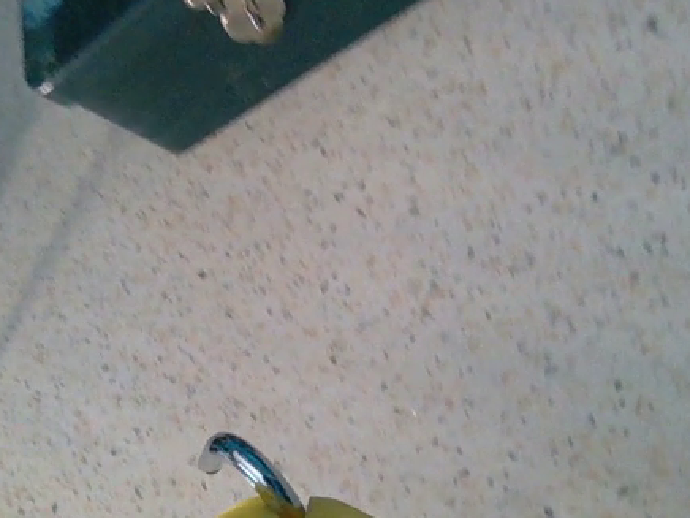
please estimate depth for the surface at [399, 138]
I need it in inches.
9.0
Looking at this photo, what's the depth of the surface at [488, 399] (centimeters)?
19.1
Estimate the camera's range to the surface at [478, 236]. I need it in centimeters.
20.5
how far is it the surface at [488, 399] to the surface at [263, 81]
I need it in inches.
6.0
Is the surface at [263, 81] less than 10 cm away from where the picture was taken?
No.
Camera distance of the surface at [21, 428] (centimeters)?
30.5
